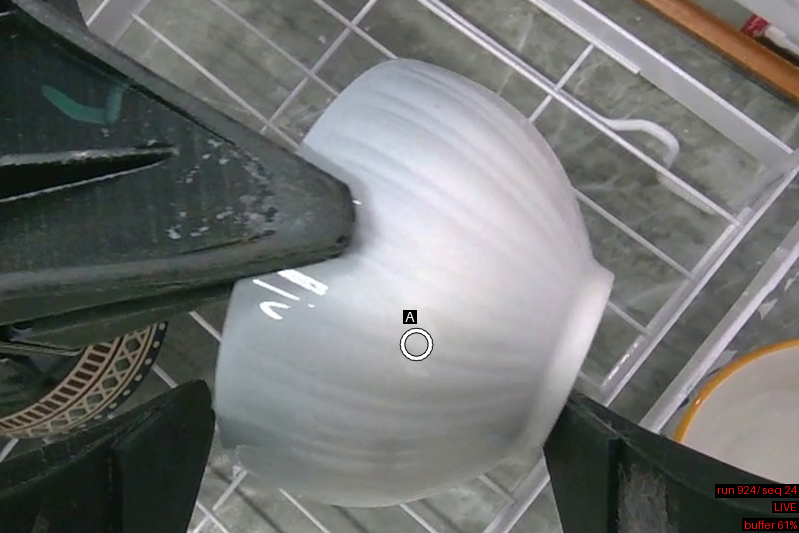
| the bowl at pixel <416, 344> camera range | 109 millimetres. |
